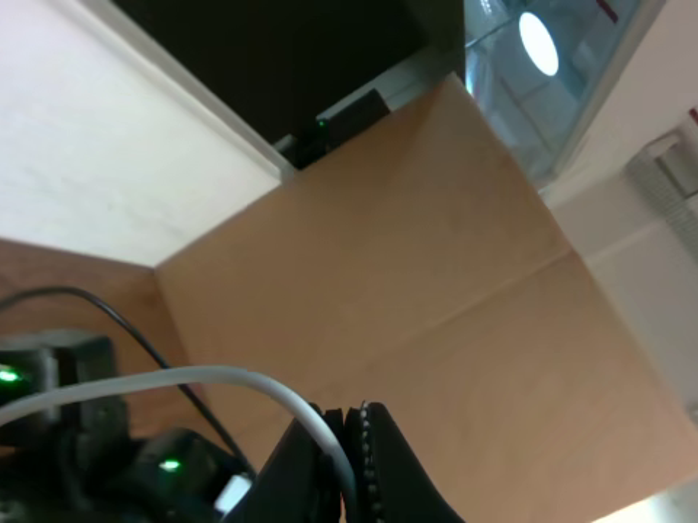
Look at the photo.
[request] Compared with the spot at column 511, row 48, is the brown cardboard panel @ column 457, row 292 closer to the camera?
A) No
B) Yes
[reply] B
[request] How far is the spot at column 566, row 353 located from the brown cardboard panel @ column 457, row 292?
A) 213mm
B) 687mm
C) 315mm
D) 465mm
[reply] A
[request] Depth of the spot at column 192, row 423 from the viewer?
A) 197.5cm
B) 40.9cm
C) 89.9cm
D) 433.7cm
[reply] C
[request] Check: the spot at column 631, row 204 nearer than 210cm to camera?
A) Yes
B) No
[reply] B
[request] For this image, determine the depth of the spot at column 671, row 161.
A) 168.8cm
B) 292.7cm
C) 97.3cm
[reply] B
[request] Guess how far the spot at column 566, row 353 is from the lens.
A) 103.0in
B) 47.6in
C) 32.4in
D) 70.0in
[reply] C
